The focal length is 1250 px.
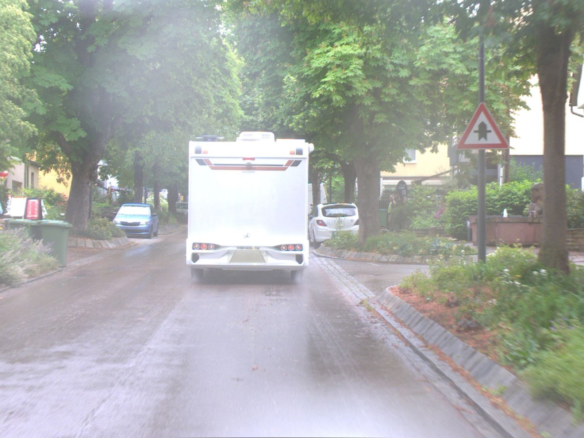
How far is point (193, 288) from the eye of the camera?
2137 centimetres

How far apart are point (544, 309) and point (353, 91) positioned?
64.7 ft

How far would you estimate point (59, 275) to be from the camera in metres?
25.5

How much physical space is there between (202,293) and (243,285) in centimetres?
196

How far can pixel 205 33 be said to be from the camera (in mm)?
35992

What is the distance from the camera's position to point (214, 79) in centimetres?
3701

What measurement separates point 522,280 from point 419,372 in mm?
3870

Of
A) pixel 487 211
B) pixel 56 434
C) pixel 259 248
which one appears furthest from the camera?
pixel 487 211

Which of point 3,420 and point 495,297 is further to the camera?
point 495,297

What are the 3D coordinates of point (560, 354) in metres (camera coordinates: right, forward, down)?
(2.02, 9.45, 1.02)

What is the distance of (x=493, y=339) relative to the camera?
12018 mm

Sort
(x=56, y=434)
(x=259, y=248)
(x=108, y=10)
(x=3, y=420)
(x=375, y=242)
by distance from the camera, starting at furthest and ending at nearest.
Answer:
1. (x=108, y=10)
2. (x=375, y=242)
3. (x=259, y=248)
4. (x=3, y=420)
5. (x=56, y=434)

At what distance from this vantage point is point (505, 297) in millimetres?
14503

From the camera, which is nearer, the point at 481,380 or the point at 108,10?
the point at 481,380

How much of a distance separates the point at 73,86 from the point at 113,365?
82.3 feet

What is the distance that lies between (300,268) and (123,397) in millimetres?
12820

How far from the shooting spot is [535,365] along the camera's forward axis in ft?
32.2

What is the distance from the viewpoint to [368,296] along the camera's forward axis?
20.5 meters

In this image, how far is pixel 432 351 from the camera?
501 inches

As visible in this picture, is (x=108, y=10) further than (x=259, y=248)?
Yes

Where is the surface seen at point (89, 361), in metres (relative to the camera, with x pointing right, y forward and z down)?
(-1.92, 11.81, 1.34)

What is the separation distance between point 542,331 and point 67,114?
2858 cm

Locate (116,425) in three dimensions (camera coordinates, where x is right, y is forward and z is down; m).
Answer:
(-1.19, 8.44, 1.39)
